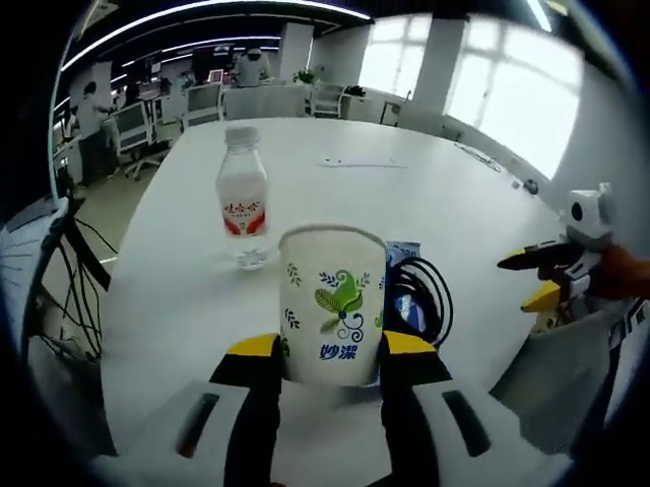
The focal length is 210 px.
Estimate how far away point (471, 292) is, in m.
0.29
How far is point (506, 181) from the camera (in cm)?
99.3
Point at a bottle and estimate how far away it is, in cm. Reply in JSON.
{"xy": [242, 183], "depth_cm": 17.9}
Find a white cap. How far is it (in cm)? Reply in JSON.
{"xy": [238, 136], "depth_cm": 15.6}
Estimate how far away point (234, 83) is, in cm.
191.0
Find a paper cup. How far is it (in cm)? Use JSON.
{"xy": [332, 263], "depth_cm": 10.0}
